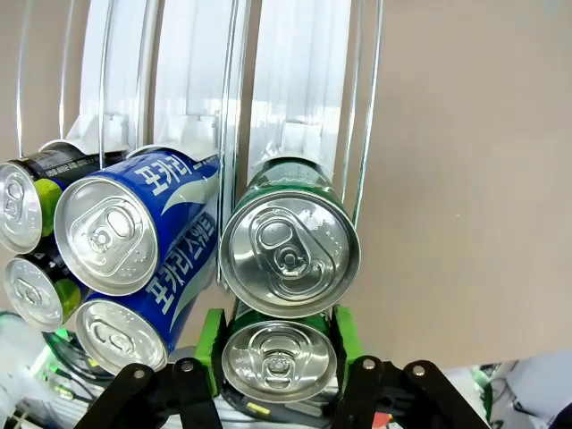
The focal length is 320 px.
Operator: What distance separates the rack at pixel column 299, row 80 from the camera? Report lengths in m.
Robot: 0.219 m
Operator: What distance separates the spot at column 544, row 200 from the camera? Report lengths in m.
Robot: 0.251 m
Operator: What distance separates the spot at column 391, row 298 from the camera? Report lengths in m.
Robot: 0.287 m
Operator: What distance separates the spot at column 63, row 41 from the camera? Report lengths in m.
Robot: 0.206 m
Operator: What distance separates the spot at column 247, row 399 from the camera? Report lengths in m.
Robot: 0.466 m
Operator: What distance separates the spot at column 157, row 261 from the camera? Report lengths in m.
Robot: 0.119 m
